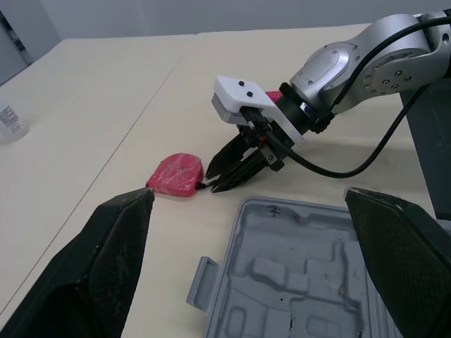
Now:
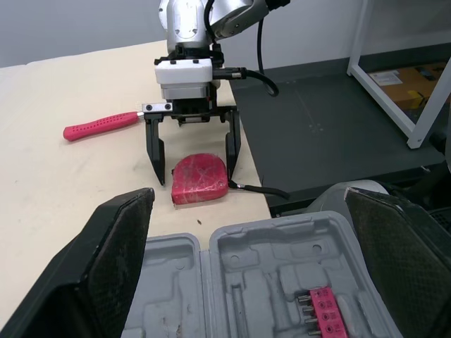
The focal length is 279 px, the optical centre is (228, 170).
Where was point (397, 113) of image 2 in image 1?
out of view
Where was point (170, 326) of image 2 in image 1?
[331, 282]
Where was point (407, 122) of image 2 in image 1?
out of view
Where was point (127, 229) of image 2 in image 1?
on the gripper
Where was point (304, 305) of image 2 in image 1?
out of view
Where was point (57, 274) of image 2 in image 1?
on the gripper
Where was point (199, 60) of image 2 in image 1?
moved
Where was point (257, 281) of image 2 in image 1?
hidden
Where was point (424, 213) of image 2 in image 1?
on the gripper
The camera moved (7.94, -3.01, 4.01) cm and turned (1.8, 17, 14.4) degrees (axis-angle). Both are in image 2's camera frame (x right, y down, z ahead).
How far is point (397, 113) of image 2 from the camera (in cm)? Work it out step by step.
Match in image 1: out of view, so can't triangulate
Estimated depth ≈ 140.5 cm
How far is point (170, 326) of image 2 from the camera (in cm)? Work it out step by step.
Match in image 1: (331, 282)
Lens distortion: small
Corrected for the turn = (331, 282) rotated by (-1.8, -17, -14.4) degrees = (269, 266)
Shift in x = 269 − 170 = 99 px
Pixels from centre = 269 − 228 = 41 px
Depth = (focal length × move right − pixels from centre × move ahead) / shift = (279 × 7.94 − 41 × 4.01) / 99 = (2215.26 − 164.41) / 99 = 2050.85 / 99 = 20.7 cm
